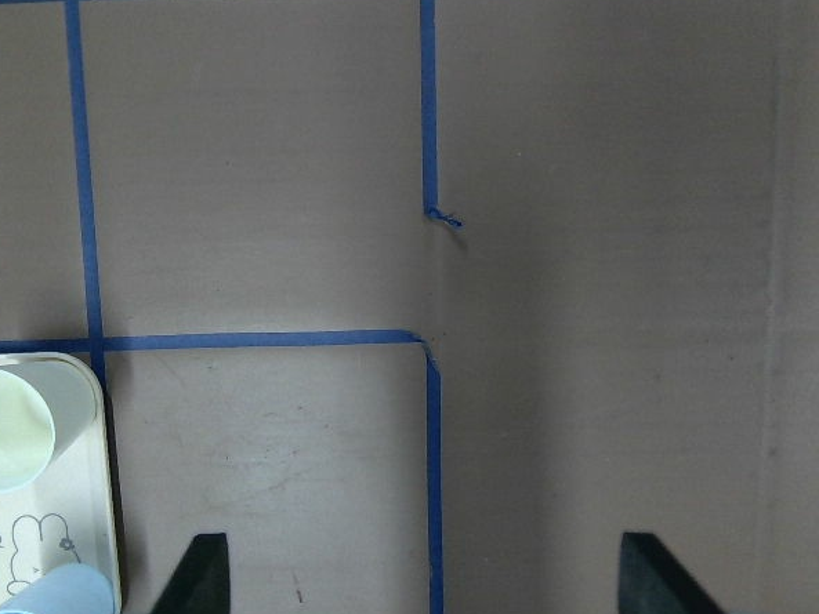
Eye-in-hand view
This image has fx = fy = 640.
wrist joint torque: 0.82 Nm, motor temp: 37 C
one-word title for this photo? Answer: Gridlines
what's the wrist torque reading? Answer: The wrist joint torque reads 0.82 Nm.
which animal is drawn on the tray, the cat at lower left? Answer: It's a rabbit drawing, not a cat.
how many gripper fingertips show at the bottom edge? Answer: There are two dark fingertips at the bottom edge.
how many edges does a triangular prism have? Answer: nine edges
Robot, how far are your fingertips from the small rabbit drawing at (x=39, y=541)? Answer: About 0.430 metres
